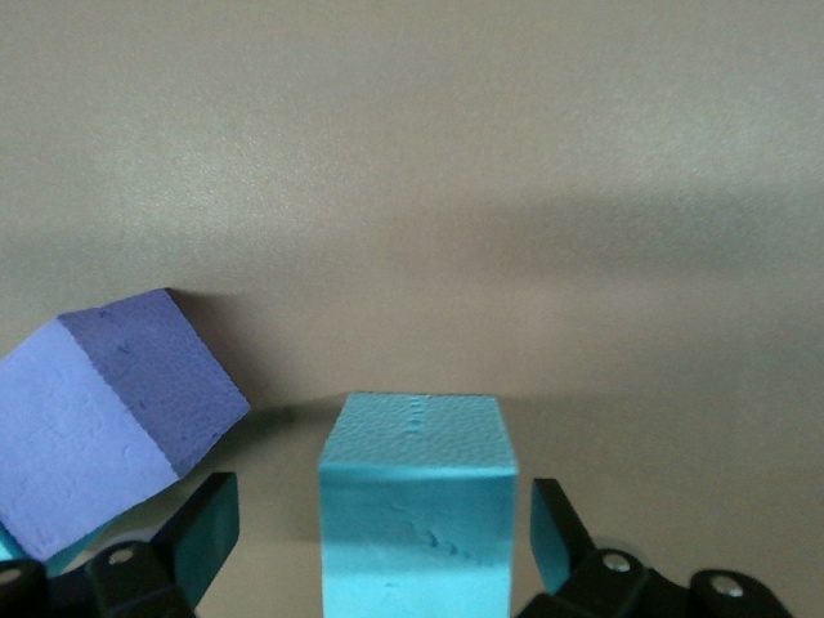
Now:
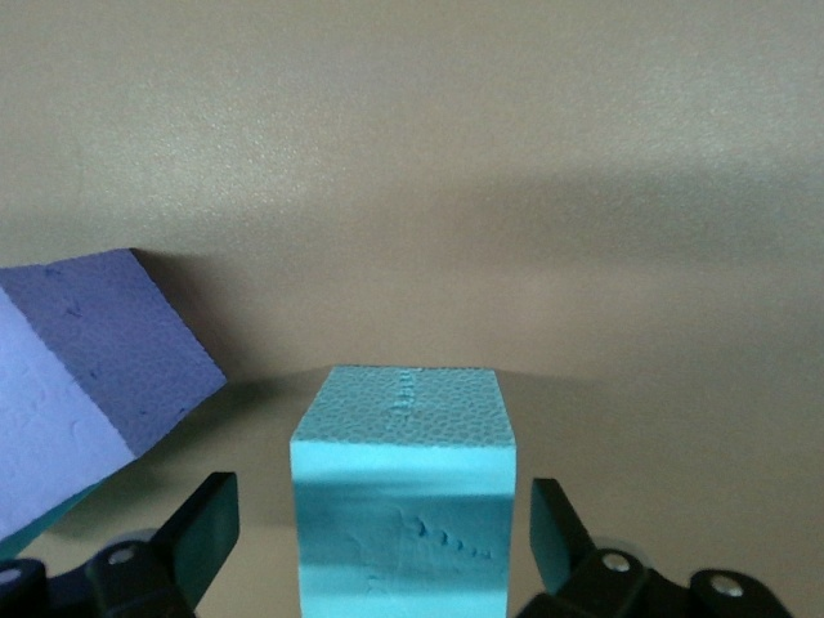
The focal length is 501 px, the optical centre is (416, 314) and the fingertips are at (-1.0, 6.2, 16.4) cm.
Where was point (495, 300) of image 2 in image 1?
[496, 330]
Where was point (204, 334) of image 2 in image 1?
[230, 365]
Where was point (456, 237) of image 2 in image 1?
[460, 269]
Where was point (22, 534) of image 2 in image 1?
[74, 547]
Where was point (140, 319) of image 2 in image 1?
[177, 353]
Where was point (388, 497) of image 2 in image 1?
[403, 513]
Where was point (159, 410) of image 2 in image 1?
[196, 435]
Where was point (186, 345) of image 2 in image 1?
[215, 376]
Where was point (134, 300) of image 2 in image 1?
[171, 336]
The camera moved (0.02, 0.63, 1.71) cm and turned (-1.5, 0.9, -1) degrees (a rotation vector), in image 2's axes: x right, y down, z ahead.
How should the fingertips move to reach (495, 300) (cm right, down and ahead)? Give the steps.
Same point in image 1: (496, 330)
Lens distortion: small
Without the rotation = (496, 330) rotated by (1.5, -0.9, 1) degrees = (488, 318)
Shift in y = 318 - 300 = 18 px
Pixels from centre = 318 - 314 = 4 px
Depth = (focal length * move down - pixels from centre * move ahead) / shift = (501 * 0.63 - 4 * 1.71) / 18 = (315.63 - 6.84) / 18 = 308.79 / 18 = 17.2 cm
Right of the camera = (x - centre x) * depth / focal length = (495 - 416) * 17.2 / 501 = 2.7 cm
Down from the camera = (y - centre y) * depth / focal length = (300 - 314) * 17.2 / 501 = -0.5 cm
From the fingertips = (right, down, depth) - fingertips = (2.7, -0.5, 17.2) - (-1.0, 6.2, 16.4) = (3.7, -6.7, 0.8) cm
Between the fingers? no
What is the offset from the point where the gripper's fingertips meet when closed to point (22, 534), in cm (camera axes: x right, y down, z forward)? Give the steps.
Same point in image 1: (74, 547)
Lens distortion: small
Without the rotation = (74, 547) rotated by (1.5, -0.9, 1) degrees = (62, 528)
Shift in x = 62 - 22 = 40 px
Pixels from centre = 62 - 416 = -354 px
Depth = (focal length * move right - pixels from centre * move ahead) / shift = (501 * 0.02 - (-354) * 1.71) / 40 = (10.02 - (-605.34)) / 40 = 615.36 / 40 = 15.4 cm
Right of the camera = (x - centre x) * depth / focal length = (22 - 416) * 15.4 / 501 = -12.1 cm
Down from the camera = (y - centre y) * depth / focal length = (534 - 314) * 15.4 / 501 = 6.8 cm
From the fingertips = (right, down, depth) - fingertips = (-12.1, 6.8, 15.4) - (-1.0, 6.2, 16.4) = (-11.1, 0.6, -1.0) cm
Between the fingers? no
